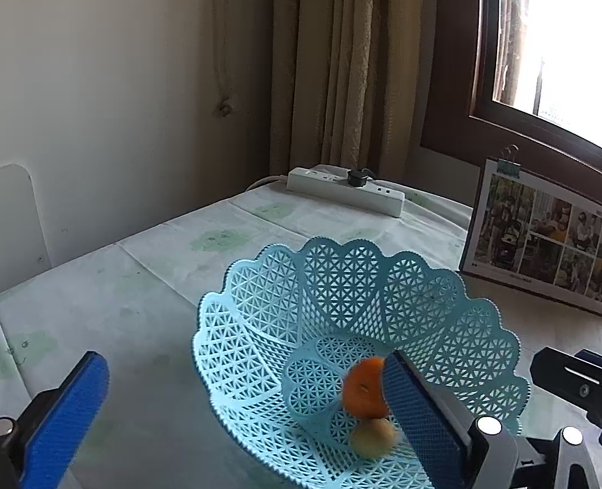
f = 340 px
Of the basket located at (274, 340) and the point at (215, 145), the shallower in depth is the basket located at (274, 340).
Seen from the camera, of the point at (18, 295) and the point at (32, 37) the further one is the point at (32, 37).
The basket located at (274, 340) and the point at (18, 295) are 24.3 cm apart.
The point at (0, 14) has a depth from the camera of 27.6 cm.
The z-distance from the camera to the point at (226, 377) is 18.4 cm.
